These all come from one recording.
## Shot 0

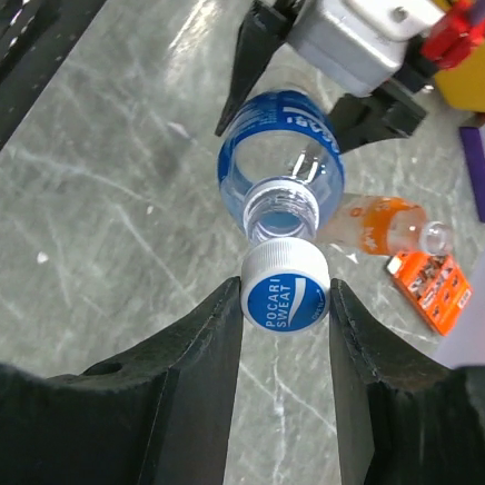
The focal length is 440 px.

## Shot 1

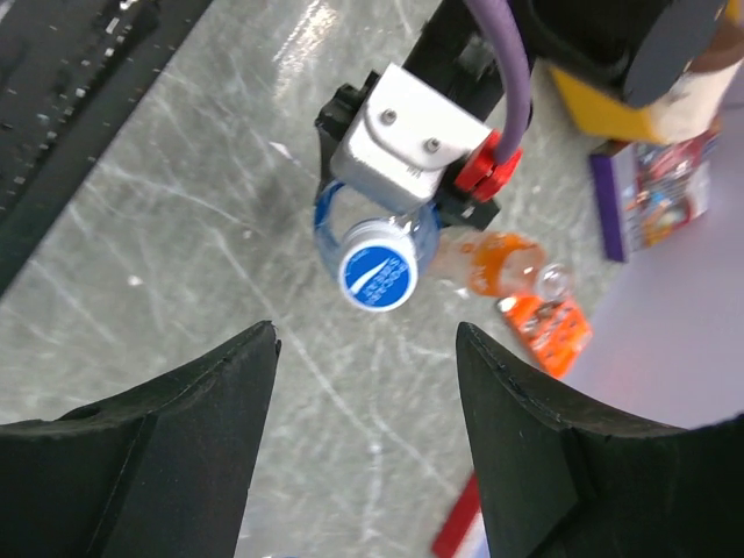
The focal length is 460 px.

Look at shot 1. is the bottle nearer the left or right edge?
Right.

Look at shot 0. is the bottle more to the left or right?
Right.

